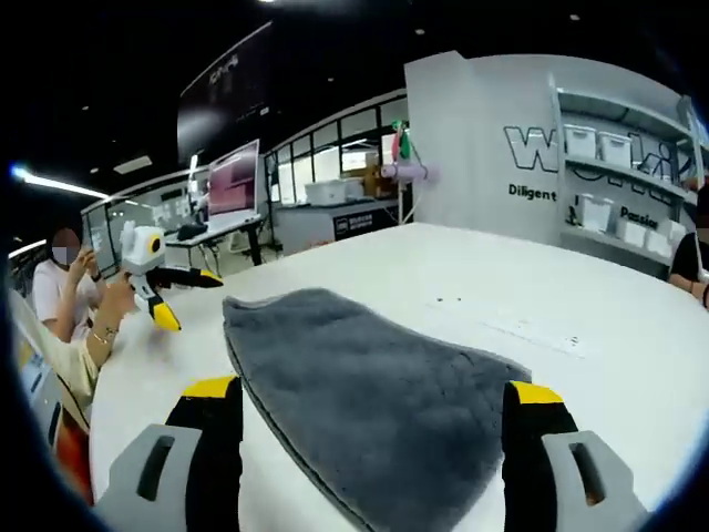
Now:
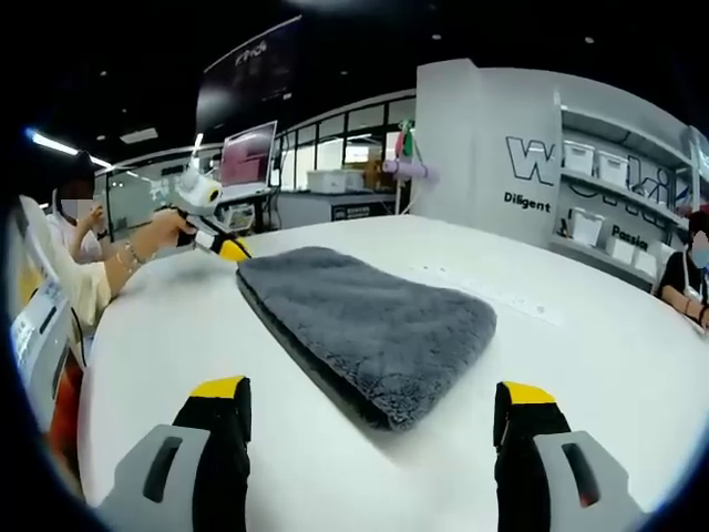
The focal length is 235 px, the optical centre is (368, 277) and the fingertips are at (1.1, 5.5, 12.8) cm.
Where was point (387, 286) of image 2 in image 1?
[397, 350]
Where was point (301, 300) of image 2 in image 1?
[293, 384]
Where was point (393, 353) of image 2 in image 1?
[406, 466]
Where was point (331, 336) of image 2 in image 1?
[328, 447]
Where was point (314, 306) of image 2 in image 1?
[308, 394]
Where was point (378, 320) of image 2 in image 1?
[387, 414]
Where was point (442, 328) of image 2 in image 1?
[469, 420]
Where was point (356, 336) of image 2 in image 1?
[360, 445]
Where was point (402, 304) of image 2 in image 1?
[417, 381]
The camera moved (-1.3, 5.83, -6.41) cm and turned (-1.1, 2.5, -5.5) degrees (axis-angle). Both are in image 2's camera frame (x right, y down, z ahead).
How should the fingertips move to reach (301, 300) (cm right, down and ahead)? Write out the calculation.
Match in image 1: (293, 384)
Lens distortion: too large to triangulate
Depth ≈ 25.1 cm
Right of the camera ≈ -7.3 cm
Down from the camera ≈ 2.6 cm
Offset = (right, down, depth) - fingertips = (-7.3, 2.6, 25.1) - (1.1, 5.5, 12.8) = (-8.4, -2.9, 12.3) cm
Would closing now pinch that exact spot? no
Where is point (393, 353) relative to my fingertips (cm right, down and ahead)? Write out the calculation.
Match in image 1: (406, 466)
Lens distortion: too large to triangulate
Depth ≈ 17.0 cm
Right of the camera ≈ 1.9 cm
Down from the camera ≈ 5.7 cm
Offset = (right, down, depth) - fingertips = (1.9, 5.7, 17.0) - (1.1, 5.5, 12.8) = (0.8, 0.2, 4.2) cm
Would closing now pinch that exact spot? no
